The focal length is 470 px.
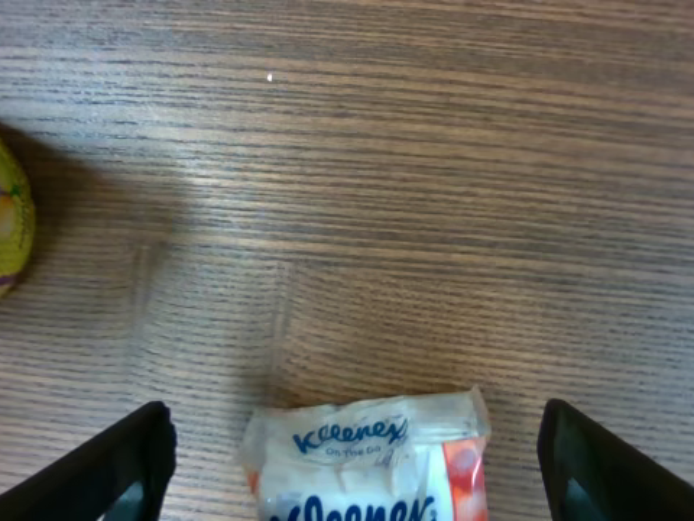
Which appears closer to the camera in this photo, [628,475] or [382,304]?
[628,475]

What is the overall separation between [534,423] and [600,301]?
34mm

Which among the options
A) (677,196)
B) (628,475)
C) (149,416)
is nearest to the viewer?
(628,475)

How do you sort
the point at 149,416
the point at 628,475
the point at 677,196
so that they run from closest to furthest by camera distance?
1. the point at 628,475
2. the point at 149,416
3. the point at 677,196

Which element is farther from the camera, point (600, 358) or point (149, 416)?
point (600, 358)

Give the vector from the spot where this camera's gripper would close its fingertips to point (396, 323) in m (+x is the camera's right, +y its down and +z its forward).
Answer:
(0.011, -0.018, 0.021)

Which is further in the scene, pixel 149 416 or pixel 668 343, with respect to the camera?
pixel 668 343

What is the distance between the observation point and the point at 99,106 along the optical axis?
11.9 cm

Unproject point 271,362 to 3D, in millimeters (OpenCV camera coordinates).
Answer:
(-19, 26, 119)

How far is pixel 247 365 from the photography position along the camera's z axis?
0.391ft

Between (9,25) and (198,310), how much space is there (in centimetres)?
8.7

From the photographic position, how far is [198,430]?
12.1cm

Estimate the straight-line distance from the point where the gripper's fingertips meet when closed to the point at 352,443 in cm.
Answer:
0.8

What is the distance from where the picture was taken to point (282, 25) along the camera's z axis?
11.5 cm

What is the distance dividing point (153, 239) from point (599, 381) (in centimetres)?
11.6

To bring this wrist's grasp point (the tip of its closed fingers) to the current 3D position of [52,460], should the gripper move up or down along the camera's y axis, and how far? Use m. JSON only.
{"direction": "down", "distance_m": 0.019}

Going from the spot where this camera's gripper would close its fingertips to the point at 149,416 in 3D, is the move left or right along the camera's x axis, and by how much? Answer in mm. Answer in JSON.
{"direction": "left", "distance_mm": 38}

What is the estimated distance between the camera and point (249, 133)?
117 millimetres

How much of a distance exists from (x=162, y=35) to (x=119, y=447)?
9.6cm

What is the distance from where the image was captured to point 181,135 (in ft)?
0.387

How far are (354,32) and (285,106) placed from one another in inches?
0.97

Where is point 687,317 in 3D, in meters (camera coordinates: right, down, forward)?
(0.082, 0.014, 0.110)

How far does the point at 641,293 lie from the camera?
11.1cm

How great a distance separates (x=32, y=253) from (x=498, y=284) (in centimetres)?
11.9

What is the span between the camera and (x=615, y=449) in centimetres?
7.0

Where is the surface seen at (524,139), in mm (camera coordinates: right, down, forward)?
(43, -29, 112)

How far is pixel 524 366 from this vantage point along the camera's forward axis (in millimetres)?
114
